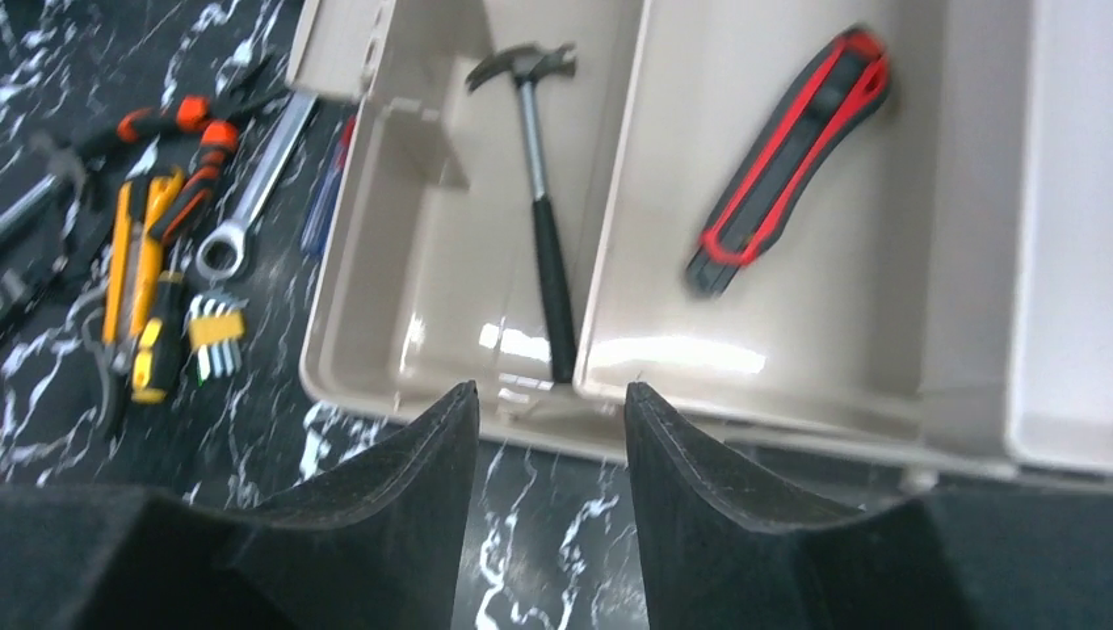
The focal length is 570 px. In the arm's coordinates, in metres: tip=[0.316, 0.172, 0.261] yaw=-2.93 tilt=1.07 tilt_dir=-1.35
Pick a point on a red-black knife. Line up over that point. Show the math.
Red-black knife: at (788, 158)
Where the gripper would land: (553, 413)
Gap right in the picture ≈ 0.111 m
Gap up in the picture ≈ 0.116 m
Picture right, in the arm's axes = (cos(yaw), sin(yaw)) = (cos(-2.93), sin(-2.93)) = (-0.978, -0.210)
Picture up, in the arm's axes = (-sin(yaw), cos(yaw)) = (0.210, -0.978)
Move = gap right * picture right + gap up * picture up = 0.111 * (-0.978, -0.210) + 0.116 * (0.210, -0.978) = (-0.084, -0.137) m
Goal = tip + move = (0.316, 0.172) + (-0.084, -0.137) = (0.232, 0.035) m
Length of the move = sqrt((-0.084)^2 + (-0.137)^2) = 0.161 m
Lined up before moving (within 0.02 m)? 0.161 >= 0.02, so no
